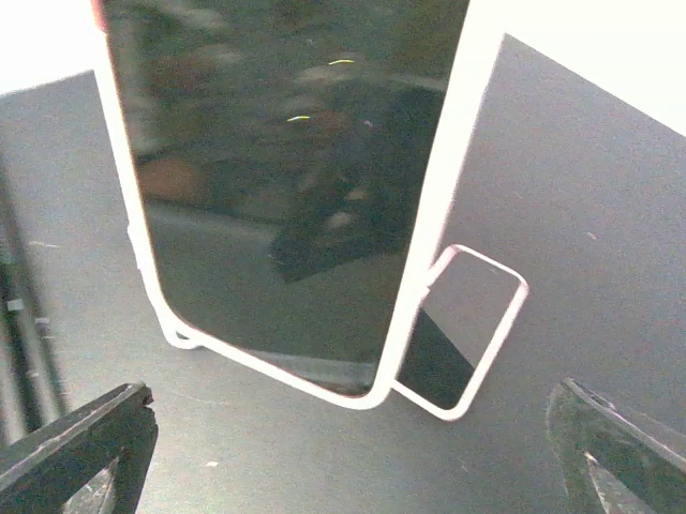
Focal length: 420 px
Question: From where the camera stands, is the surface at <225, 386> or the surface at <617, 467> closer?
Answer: Between the surface at <225, 386> and the surface at <617, 467>, the one that comes first in depth is the surface at <617, 467>.

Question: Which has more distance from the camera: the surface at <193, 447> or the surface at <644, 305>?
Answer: Of the two, the surface at <644, 305> and the surface at <193, 447>, the farther is the surface at <644, 305>.

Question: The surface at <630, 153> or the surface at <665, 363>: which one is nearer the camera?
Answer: Comparing the surface at <630, 153> and the surface at <665, 363>, the smaller distance from the camera belongs to the surface at <665, 363>.

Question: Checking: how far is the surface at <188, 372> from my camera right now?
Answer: Looking through the camera, the surface at <188, 372> is about 33.3 centimetres away.

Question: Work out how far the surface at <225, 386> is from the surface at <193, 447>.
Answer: The surface at <225, 386> and the surface at <193, 447> are 4.8 centimetres apart.

